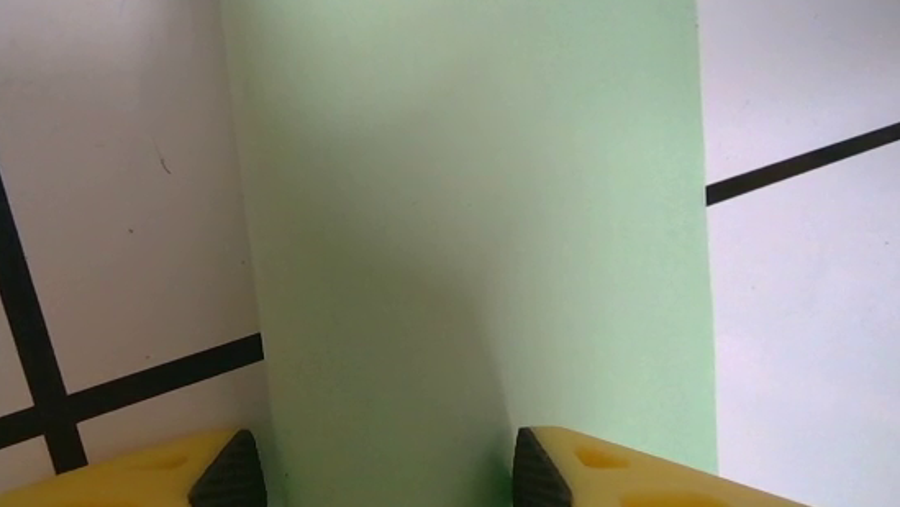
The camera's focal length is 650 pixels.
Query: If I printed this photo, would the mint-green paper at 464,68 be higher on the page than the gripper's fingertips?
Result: Yes.
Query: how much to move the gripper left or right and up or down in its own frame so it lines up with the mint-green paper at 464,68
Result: Shift 13 mm right and 49 mm up.
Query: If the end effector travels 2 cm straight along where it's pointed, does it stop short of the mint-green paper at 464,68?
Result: yes
